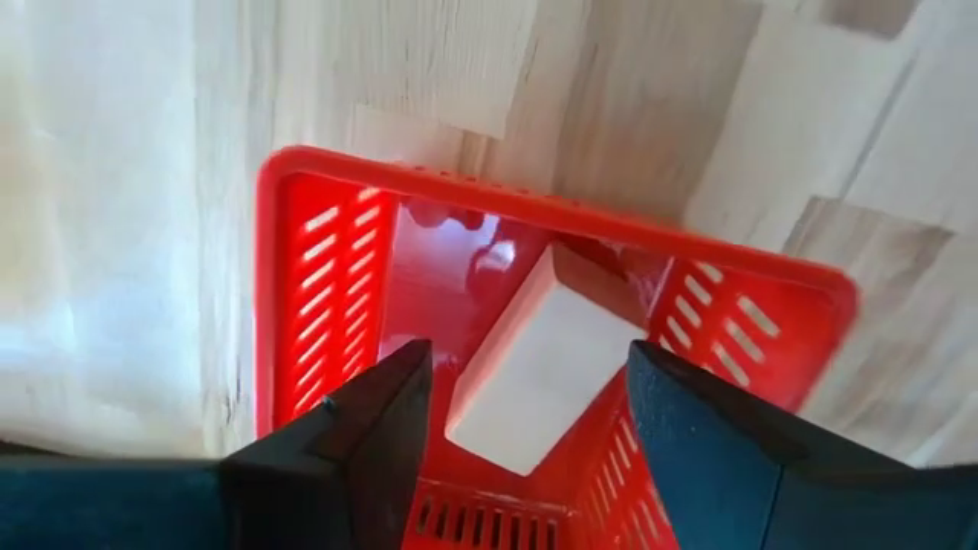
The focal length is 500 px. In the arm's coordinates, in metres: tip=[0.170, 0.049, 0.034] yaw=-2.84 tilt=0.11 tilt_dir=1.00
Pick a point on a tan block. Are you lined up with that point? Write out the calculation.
Tan block: pixel (544, 367)
Where the gripper would land: (538, 321)
Gap right in the picture ≈ 0.002 m
Gap up in the picture ≈ -0.014 m
Picture right, in the arm's axes = (cos(yaw), sin(yaw)) = (cos(-2.84), sin(-2.84)) = (-0.955, -0.297)
Picture up, in the arm's axes = (-sin(yaw), cos(yaw)) = (0.297, -0.955)
Move = gap right × picture right + gap up × picture up = 0.002 × (-0.955, -0.297) + (-0.014) × (0.297, -0.955) = (-0.006, 0.013) m
Goal = tip + move = (0.170, 0.049) + (-0.006, 0.013) = (0.164, 0.062) m
Length of the move = √((-0.006)² + 0.013²) = 0.014 m
Lined up (within 0.02 m)? 0.014 < 0.02, so yes
